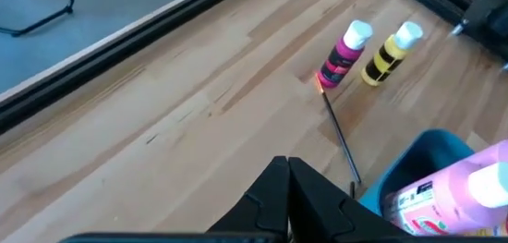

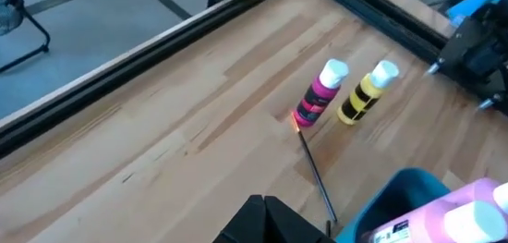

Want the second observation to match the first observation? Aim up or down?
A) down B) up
A)
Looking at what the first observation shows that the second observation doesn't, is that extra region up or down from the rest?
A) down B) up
A)
